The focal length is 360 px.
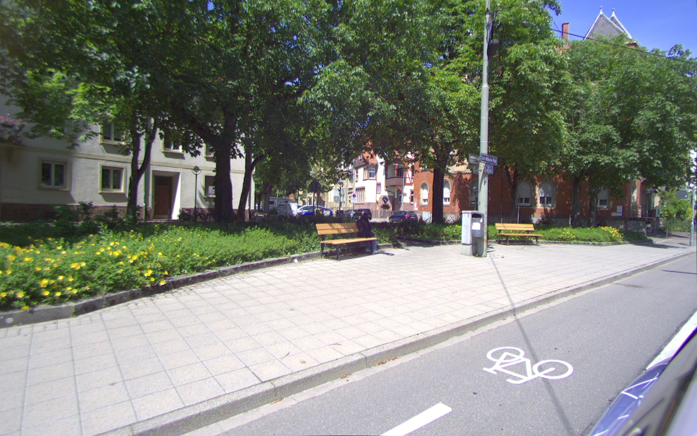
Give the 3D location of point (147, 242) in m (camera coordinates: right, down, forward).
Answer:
(-3.39, 0.47, 6.24)

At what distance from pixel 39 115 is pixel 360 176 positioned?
50.4 meters

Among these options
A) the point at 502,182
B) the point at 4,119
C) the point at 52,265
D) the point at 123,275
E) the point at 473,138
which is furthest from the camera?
the point at 502,182

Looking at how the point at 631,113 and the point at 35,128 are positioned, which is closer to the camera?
the point at 35,128

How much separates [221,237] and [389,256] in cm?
426

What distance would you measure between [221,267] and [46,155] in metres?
20.7

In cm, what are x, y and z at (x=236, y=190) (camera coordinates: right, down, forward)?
(-865, -178, 2913)

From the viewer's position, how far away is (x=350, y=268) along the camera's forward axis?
7.57 meters

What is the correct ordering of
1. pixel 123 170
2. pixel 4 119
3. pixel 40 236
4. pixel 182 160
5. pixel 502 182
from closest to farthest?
pixel 40 236
pixel 4 119
pixel 123 170
pixel 182 160
pixel 502 182

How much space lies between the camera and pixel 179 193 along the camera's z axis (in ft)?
86.3

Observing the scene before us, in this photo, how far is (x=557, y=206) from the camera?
115 feet

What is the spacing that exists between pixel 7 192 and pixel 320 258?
66.5ft

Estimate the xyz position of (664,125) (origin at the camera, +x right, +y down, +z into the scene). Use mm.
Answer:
(17206, -4550, 19331)

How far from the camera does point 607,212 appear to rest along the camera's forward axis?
33566mm

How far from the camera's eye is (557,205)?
35017mm

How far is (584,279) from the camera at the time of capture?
7.84 metres

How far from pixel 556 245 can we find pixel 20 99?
17451 mm

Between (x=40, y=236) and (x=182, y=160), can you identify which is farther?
(x=182, y=160)

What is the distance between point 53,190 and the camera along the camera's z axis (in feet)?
67.9

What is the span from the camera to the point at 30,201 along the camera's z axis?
65.3ft

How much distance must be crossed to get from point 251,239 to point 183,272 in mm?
2135

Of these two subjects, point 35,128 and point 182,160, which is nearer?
point 35,128

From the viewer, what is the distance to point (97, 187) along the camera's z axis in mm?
22510
